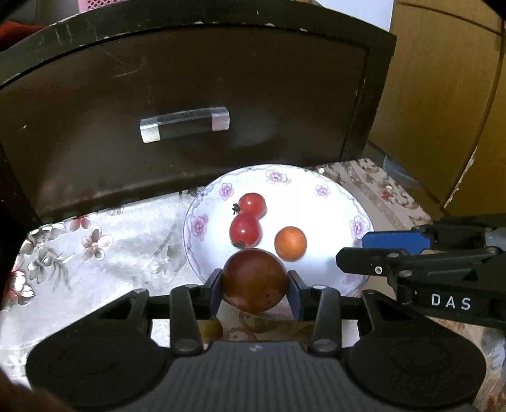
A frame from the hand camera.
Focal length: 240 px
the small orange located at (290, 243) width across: 3.0 cm
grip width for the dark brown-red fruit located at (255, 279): 3.9 cm
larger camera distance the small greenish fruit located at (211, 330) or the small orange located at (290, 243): The small orange
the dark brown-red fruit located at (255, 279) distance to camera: 12.5 cm
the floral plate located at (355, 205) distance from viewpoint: 23.7 cm
